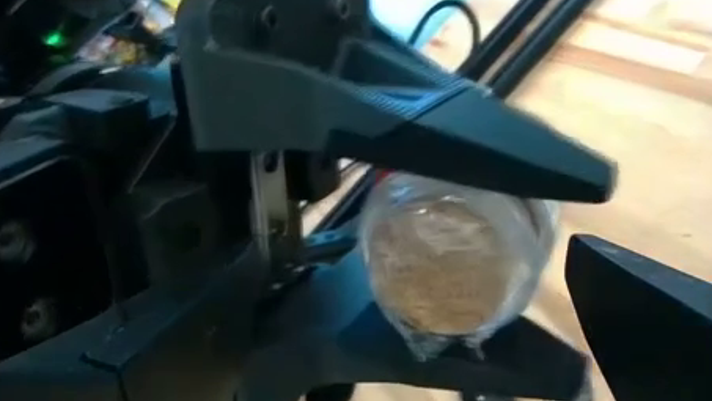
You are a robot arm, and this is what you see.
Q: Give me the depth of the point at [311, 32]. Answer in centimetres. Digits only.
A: 11.1
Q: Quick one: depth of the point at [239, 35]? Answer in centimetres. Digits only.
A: 9.5
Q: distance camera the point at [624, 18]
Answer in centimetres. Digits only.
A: 49.7
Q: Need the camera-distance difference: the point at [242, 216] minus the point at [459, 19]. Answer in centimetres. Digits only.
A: -53.6
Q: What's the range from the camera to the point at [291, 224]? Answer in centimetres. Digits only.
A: 14.1
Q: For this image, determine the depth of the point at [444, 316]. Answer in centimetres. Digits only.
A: 10.3
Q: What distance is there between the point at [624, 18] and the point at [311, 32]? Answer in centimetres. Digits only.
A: 50.0
